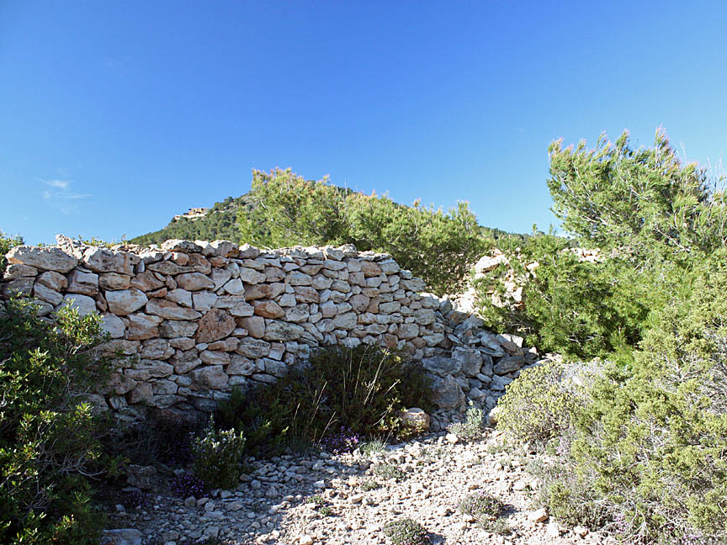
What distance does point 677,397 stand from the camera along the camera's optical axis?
272 cm

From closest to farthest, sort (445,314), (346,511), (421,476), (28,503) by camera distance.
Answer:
(28,503), (346,511), (421,476), (445,314)

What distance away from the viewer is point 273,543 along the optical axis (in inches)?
120

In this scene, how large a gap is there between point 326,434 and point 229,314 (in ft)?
6.45

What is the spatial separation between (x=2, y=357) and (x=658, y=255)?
879 cm

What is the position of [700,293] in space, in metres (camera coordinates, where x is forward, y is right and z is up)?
(3.28, 2.58, -0.16)

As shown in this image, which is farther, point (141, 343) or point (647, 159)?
point (647, 159)

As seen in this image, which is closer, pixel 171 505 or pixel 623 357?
pixel 171 505

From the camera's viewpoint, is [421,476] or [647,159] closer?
[421,476]

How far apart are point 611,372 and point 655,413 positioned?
787 mm

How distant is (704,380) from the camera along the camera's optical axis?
9.29 feet

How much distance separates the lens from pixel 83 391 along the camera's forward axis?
3.42m

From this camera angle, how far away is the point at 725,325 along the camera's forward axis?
2.89 meters

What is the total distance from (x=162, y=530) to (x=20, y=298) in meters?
2.42

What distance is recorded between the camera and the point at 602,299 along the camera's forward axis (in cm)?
711

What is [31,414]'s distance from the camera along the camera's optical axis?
283cm

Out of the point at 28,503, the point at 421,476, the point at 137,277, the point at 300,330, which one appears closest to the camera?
the point at 28,503

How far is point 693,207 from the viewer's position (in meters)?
7.84

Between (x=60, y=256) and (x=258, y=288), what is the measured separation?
2.23 m

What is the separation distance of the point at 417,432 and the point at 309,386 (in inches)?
56.5

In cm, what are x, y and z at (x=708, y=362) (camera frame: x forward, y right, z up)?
(285, 230, -60)

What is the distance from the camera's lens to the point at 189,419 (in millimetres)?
4868

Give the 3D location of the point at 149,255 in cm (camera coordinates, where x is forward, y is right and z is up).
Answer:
(498, -249, 20)
